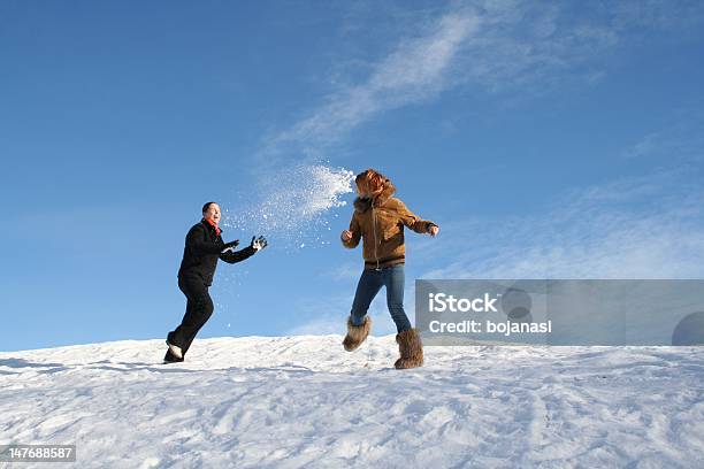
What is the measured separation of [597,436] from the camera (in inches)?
169

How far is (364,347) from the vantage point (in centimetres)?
964

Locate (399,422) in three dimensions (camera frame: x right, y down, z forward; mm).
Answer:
(335, 1318, 4758)

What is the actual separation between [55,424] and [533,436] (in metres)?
3.70

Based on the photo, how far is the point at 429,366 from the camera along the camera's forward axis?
7.38 m

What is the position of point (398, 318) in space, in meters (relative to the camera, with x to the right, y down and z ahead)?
(0.51, 0.93, 7.47)

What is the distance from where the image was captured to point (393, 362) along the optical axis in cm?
826

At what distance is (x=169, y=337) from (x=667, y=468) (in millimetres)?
6258

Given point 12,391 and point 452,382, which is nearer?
point 452,382

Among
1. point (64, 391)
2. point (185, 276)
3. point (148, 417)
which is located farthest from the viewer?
point (185, 276)

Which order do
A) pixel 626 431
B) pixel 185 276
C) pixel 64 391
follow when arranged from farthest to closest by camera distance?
1. pixel 185 276
2. pixel 64 391
3. pixel 626 431

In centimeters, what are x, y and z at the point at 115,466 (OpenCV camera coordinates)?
(-155, 152, 445)

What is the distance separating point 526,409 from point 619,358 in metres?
2.56

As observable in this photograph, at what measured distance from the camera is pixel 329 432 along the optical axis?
4688 millimetres

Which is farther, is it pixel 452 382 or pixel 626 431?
pixel 452 382

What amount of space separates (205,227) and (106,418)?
367cm

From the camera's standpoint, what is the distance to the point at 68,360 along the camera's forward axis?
995cm

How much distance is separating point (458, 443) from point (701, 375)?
103 inches

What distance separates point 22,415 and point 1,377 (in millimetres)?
2764

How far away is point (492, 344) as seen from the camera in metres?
9.45

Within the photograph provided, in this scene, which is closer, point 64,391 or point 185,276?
point 64,391

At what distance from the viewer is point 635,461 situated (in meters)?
3.90

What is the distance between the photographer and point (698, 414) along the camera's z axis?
456cm
